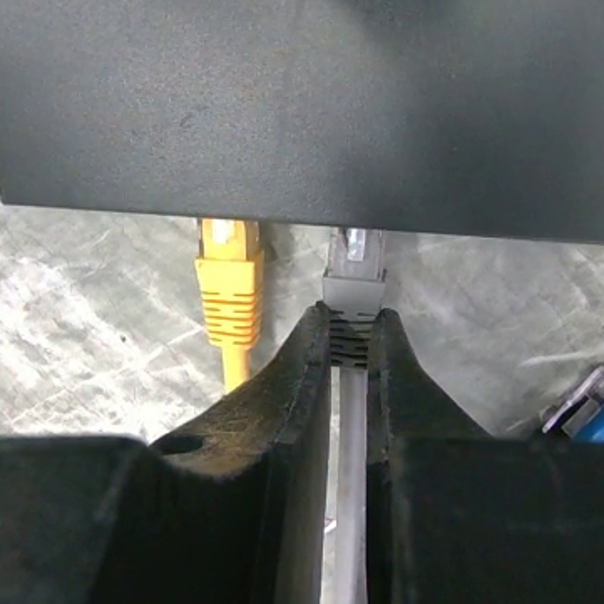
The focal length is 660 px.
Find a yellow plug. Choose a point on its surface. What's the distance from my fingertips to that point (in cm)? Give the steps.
Where the fingertips would meet: pixel (351, 324), depth ~ 14.9 cm
Yellow plug: pixel (231, 255), depth ~ 13.9 cm
Forward = object depth - fingertip depth = 13.9 - 14.9 = -1.0 cm
Right of the fingertips ~ -2.5 cm
Down from the fingertips ~ -1.6 cm
Distance = sqrt(forward**2 + right**2 + down**2) = sqrt((-1.0)**2 + (-2.5)**2 + (-1.6)**2) = 3.1 cm
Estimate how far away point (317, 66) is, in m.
0.12
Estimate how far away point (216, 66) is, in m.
0.12
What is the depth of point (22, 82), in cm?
12.1
